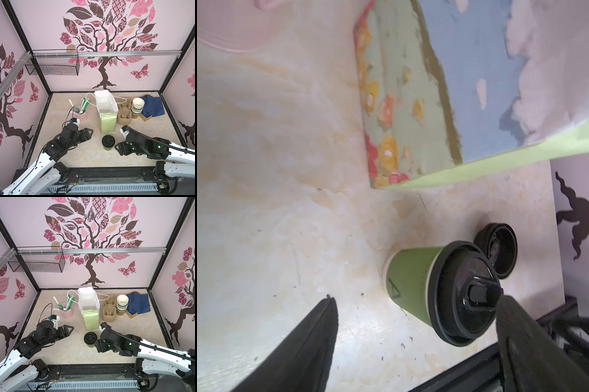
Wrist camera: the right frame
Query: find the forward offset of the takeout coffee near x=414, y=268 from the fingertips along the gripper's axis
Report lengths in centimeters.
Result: 11.5 centimeters.
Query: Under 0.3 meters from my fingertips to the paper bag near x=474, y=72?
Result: Yes.
